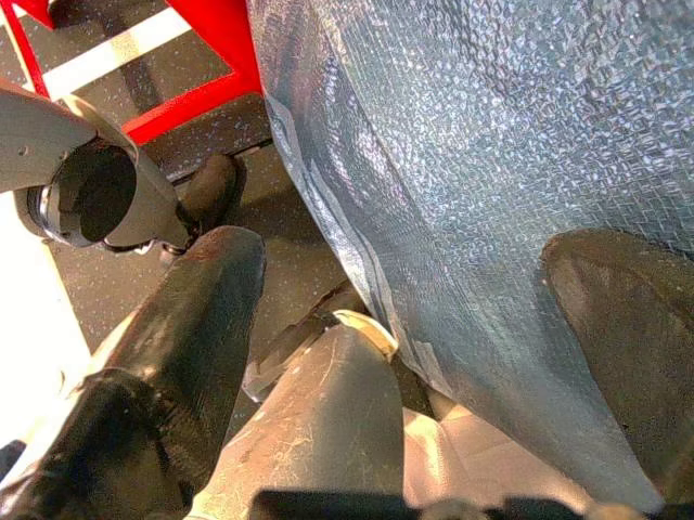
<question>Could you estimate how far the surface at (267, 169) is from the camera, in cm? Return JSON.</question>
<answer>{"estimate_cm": 71.4}</answer>
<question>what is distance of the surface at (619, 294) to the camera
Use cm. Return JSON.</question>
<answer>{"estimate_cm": 7.8}</answer>
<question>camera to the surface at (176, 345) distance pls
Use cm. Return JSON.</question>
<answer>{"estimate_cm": 6.0}</answer>
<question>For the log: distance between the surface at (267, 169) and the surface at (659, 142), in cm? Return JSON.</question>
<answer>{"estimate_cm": 67.0}</answer>
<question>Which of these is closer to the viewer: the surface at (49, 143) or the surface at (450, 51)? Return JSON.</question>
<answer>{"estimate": "surface at (450, 51)"}</answer>
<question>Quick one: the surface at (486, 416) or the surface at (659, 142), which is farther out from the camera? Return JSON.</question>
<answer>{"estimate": "surface at (486, 416)"}</answer>
